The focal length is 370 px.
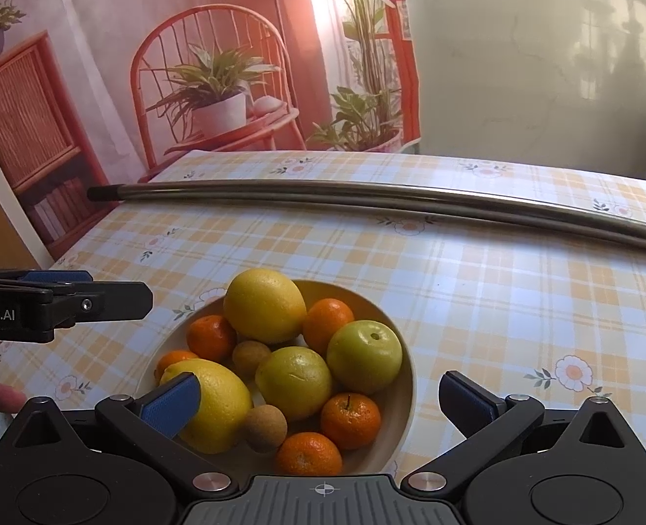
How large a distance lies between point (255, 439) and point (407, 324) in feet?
0.47

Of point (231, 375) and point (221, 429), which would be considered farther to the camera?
point (231, 375)

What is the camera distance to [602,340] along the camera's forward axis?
0.22 m

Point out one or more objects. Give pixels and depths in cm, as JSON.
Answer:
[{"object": "green apple", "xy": [364, 351], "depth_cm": 20.7}, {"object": "long steel pole", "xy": [401, 203], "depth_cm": 37.7}, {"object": "lemon", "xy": [219, 405], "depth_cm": 19.0}, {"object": "beige bowl", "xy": [403, 390], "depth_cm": 20.4}, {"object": "large yellow citrus", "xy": [265, 305], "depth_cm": 24.9}]

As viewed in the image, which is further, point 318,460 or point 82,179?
point 82,179

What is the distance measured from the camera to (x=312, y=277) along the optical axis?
33.6 centimetres

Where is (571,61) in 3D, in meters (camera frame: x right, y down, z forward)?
(0.889, -0.744, 0.943)

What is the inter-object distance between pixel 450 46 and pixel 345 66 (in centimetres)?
48.1

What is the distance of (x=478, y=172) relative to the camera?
0.44m

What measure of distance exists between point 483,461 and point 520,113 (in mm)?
1452

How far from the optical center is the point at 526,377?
0.21 metres

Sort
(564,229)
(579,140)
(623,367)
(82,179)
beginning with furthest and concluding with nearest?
(579,140)
(82,179)
(564,229)
(623,367)

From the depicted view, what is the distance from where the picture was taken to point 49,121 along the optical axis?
0.56m

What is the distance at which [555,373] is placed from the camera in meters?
0.21

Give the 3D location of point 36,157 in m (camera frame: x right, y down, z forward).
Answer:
(-0.603, -0.236, 0.574)

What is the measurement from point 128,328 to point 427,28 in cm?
131.9

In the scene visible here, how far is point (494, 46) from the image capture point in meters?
1.05

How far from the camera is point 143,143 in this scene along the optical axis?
0.74 m
